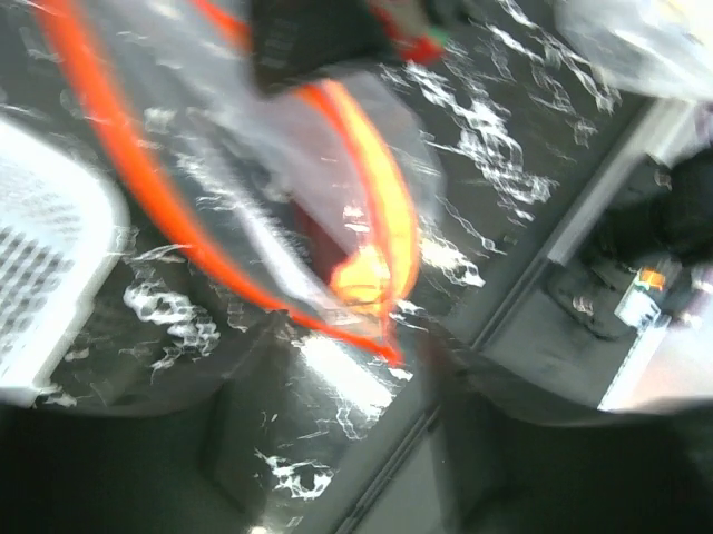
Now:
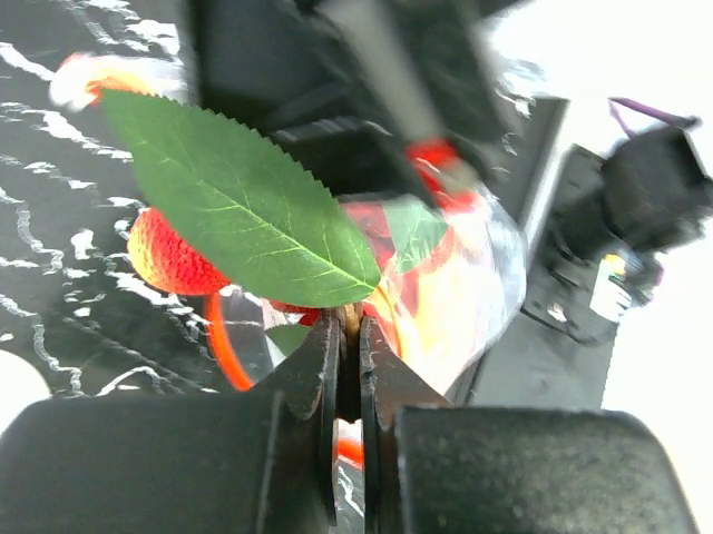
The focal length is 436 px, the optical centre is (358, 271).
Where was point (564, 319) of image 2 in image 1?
[587, 312]
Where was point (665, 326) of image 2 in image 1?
[685, 351]
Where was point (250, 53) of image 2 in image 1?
out of view
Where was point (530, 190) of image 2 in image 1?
[588, 186]
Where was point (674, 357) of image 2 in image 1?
[685, 382]
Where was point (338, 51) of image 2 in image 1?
moved
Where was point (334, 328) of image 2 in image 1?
moved
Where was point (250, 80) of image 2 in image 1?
out of view
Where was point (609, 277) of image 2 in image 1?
[643, 288]
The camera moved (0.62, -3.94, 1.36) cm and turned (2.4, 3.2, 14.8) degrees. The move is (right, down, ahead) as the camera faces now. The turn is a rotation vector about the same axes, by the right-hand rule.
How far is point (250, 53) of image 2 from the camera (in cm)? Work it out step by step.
In image 1: out of view, so can't triangulate
Depth: about 9.3 cm
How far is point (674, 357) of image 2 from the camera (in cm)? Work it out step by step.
In image 1: (685, 382)
Lens distortion: small
Without the rotation = (685, 382) rotated by (-2.4, -3.2, -14.8) degrees = (670, 315)
Shift in y = 315 - 357 = -42 px
Pixels from centre = 315 - 271 = 44 px
Depth = (focal length * move down - pixels from centre * move ahead) / shift = (436 * (-3.94) - 44 * 1.36) / (-42) = (-1717.84 - 59.84) / (-42) = -1777.68 / (-42) = 42.3 cm
